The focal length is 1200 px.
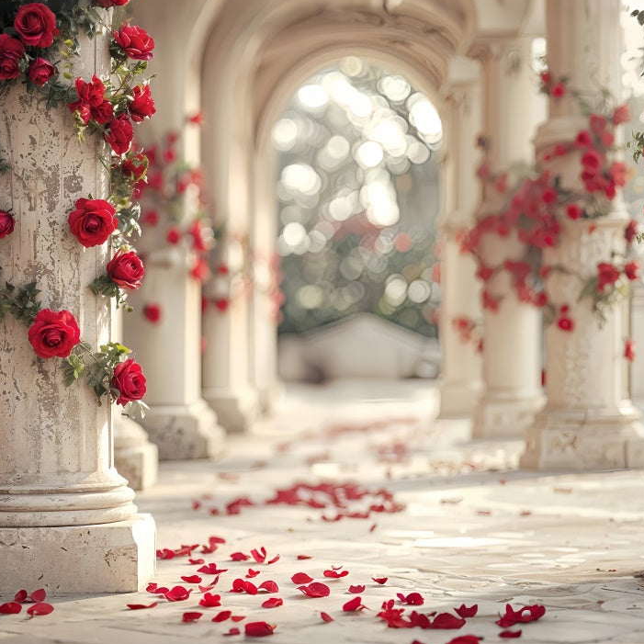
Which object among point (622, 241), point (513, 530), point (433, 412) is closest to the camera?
point (513, 530)

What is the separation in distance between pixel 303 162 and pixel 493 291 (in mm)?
22785

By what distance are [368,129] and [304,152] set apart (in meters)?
1.96

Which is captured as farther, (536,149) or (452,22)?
(452,22)

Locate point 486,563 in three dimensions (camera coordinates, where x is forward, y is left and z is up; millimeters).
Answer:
(5155, -708, -1041)

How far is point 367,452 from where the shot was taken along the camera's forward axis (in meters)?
11.4

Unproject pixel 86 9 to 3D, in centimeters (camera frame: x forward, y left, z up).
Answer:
(471, 91, 121)

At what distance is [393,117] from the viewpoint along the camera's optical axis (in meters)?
33.7

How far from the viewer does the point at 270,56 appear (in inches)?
731

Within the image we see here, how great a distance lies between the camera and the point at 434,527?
249 inches

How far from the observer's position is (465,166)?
50.9 feet

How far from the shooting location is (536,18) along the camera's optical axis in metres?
12.1

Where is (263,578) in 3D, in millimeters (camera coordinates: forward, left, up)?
(4877, 237, -1036)

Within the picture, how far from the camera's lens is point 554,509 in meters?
6.94

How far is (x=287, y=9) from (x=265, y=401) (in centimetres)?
559

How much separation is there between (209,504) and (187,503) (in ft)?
0.46

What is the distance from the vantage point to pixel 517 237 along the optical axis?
1125 cm

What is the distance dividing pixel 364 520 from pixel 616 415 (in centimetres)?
307

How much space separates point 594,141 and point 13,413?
5797mm

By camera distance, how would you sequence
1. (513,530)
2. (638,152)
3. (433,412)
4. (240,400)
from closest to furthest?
(638,152) < (513,530) < (240,400) < (433,412)

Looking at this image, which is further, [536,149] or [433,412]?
[433,412]

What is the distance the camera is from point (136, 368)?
4689 millimetres

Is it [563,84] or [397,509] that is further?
[563,84]
